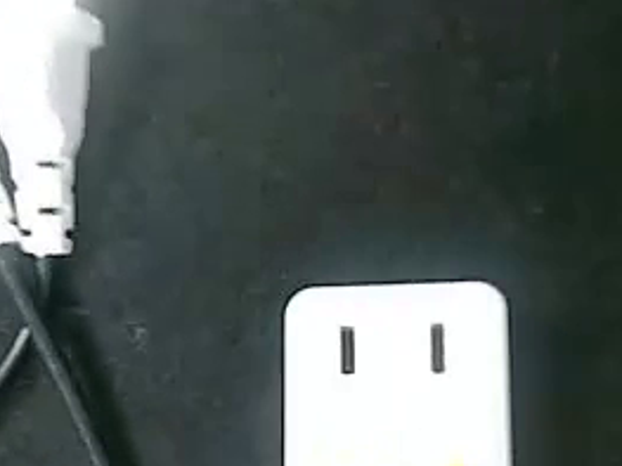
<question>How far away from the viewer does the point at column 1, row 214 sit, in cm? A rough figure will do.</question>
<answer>17cm</answer>
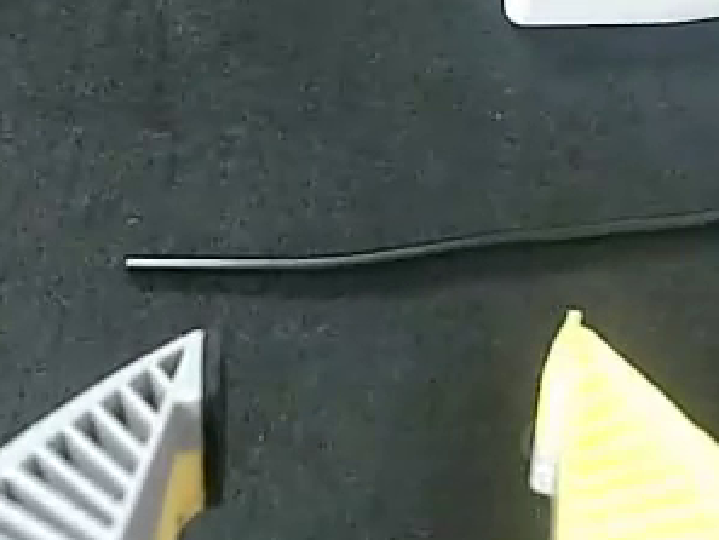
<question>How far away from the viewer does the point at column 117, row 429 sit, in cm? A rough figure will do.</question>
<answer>11cm</answer>
